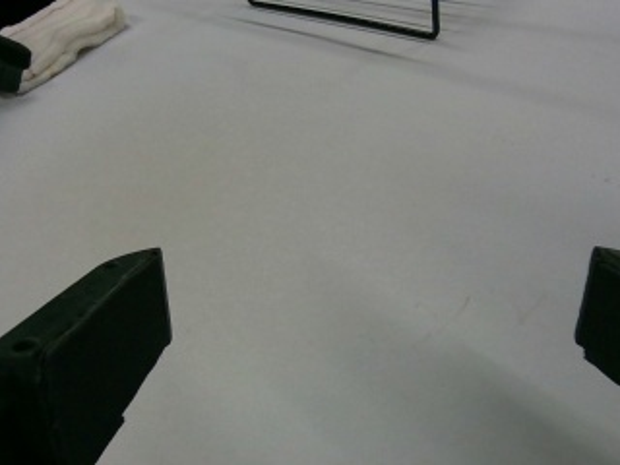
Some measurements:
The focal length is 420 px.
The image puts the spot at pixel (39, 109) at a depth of 34.4 centimeters.
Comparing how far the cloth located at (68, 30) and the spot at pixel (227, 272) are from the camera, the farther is the cloth located at (68, 30).
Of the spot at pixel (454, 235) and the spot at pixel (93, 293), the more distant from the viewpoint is the spot at pixel (454, 235).
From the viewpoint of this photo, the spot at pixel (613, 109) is 19.1 centimeters away.
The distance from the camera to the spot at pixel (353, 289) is 16.4 centimeters.
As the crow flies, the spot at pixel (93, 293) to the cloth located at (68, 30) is 42.4 centimeters.
